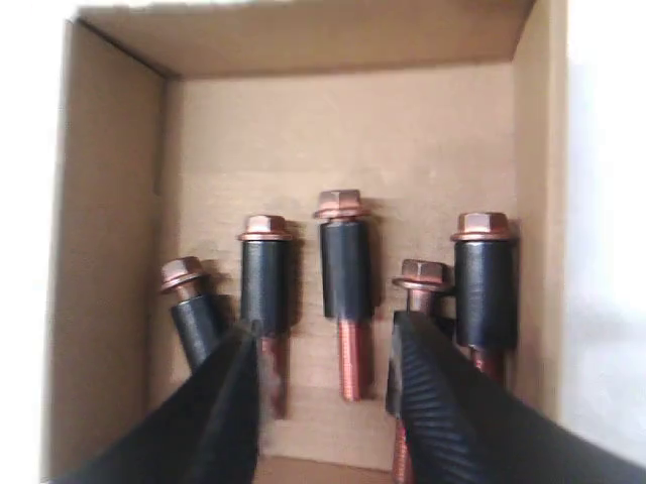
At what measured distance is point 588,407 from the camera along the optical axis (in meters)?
0.20

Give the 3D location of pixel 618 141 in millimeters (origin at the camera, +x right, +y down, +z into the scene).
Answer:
(125, -34, 214)

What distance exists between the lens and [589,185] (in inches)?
8.40

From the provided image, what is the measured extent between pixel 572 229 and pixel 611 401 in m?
0.07

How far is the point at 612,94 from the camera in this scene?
0.717 ft

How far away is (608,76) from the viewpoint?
0.22 metres

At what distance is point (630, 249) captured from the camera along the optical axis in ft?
0.67

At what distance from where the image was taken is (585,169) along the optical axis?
0.21 meters

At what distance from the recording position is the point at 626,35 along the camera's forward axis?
0.22 meters

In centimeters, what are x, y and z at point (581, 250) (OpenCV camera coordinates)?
(10.7, 1.3, 20.9)

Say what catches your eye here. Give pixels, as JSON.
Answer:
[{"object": "cardboard box", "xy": [111, 202]}]

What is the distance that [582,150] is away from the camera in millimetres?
217
